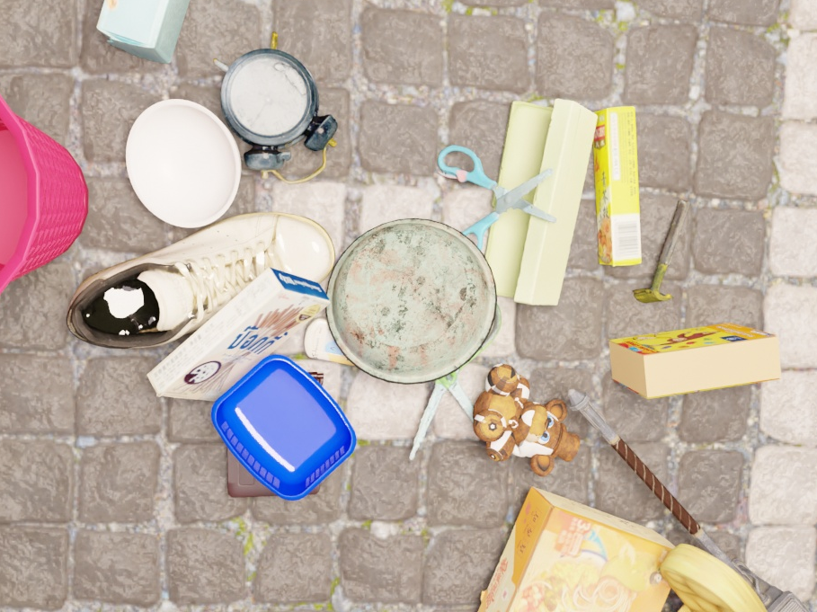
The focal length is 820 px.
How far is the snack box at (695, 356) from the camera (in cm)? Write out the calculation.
Edge pixels: (611, 373), (779, 348)
Real span across the line of sight: about 16.0 cm
Apparent span = sqrt((779 - 611)^2 + (373 - 348)^2) = 170 px
Distance from the camera = focal length * real span / apparent span = 820 * 16.0 / 170 = 77.2 cm
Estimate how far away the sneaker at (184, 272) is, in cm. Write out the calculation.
Edge pixels: (70, 331), (324, 229)
Real span across the line of sight: about 23.8 cm
Apparent span = sqrt((324 - 70)^2 + (331 - 229)^2) = 274 px
Distance from the camera = focal length * real span / apparent span = 820 * 23.8 / 274 = 71.2 cm
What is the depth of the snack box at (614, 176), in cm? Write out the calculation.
Edge pixels: (613, 106), (620, 266)
Real span across the line of sight: about 15.2 cm
Apparent span = sqrt((620 - 613)^2 + (266 - 106)^2) = 160 px
Distance from the camera = focal length * real span / apparent span = 820 * 15.2 / 160 = 77.9 cm
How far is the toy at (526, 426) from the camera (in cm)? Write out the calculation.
Edge pixels: (478, 397), (572, 459)
Real span across the line of sight: about 10.7 cm
Apparent span = sqrt((572 - 478)^2 + (459 - 397)^2) = 113 px
Distance from the camera = focal length * real span / apparent span = 820 * 10.7 / 113 = 77.6 cm
